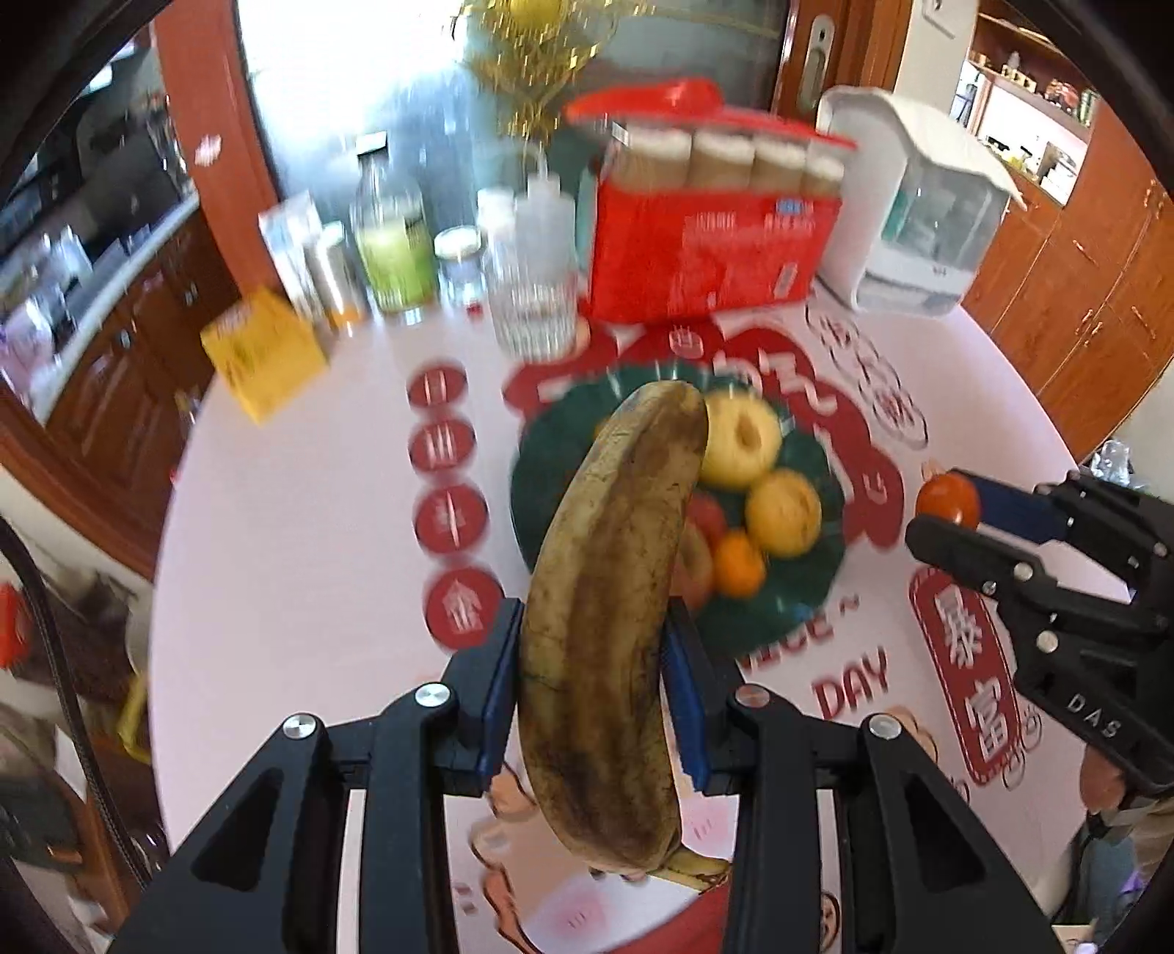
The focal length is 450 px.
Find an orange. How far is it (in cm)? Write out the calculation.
Location: (739, 564)
Edge pixels: (739, 529), (739, 598)
Size in pixels = 598 − 529 = 69 px
Actual size ≈ 4.3 cm
Distance from the camera = focal length × actual size / size in pixels = 450 × 4.3 / 69 = 28.0 cm
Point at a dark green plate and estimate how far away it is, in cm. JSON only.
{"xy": [556, 442], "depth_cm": 32.4}
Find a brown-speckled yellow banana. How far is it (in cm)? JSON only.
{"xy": [588, 690], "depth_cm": 9.1}
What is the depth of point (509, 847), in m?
0.20
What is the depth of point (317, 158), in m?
0.32
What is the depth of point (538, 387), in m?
0.38
